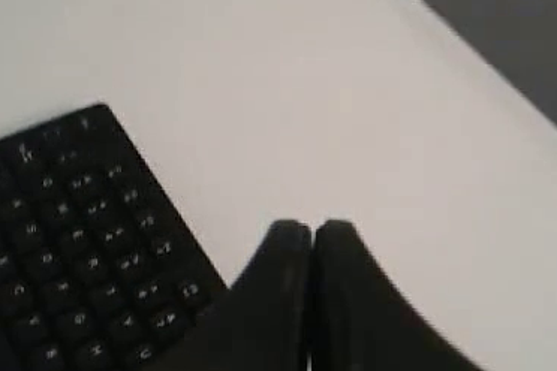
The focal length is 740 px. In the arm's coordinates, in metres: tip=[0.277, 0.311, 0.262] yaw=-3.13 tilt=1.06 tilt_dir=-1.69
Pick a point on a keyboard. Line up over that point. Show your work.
Keyboard: pixel (42, 270)
Going straight down, the gripper lands: below the image
Offset right in the image ≈ -0.074 m
Offset up in the image ≈ 0.128 m
Image right, in the arm's axes = (cos(yaw), sin(yaw)) = (cos(-3.13), sin(-3.13)) = (-1.000, -0.012)
Image up, in the arm's axes = (-sin(yaw), cos(yaw)) = (0.012, -1.000)
Move = offset right × image right + offset up × image up = -0.074 × (-1.000, -0.012) + 0.128 × (0.012, -1.000) = (0.076, -0.127) m
Goal = tip + move = (0.277, 0.311) + (0.076, -0.127) = (0.353, 0.184) m
Distance to move = √(0.076² + (-0.127)²) = 0.148 m
Already lined up (within 0.02 m)? 0.148 ≥ 0.02, so no
